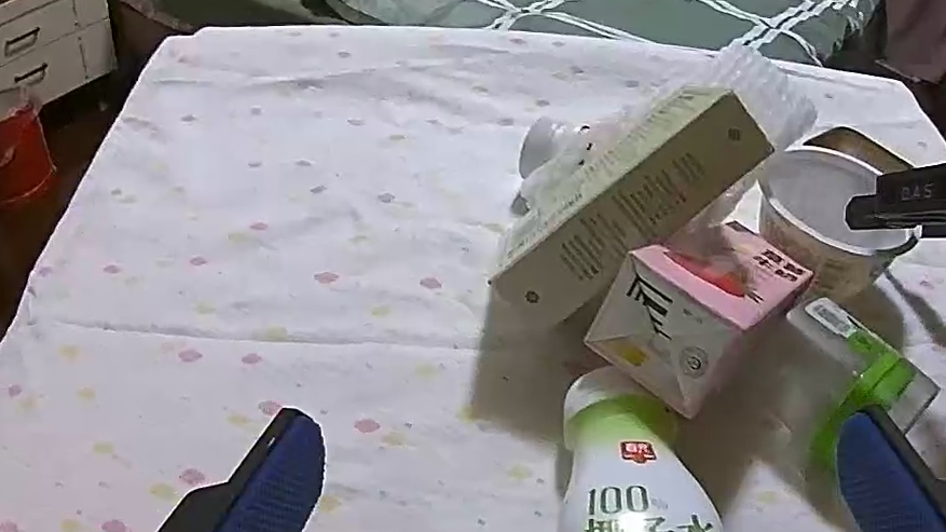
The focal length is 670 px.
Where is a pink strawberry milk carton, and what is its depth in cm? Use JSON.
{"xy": [698, 317], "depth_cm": 21.0}
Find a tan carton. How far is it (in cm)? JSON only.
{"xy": [633, 199], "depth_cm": 24.2}
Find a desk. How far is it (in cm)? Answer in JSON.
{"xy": [234, 285], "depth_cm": 28.4}
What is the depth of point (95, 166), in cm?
33.5
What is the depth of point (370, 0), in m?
1.067
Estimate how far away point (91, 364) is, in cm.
23.2
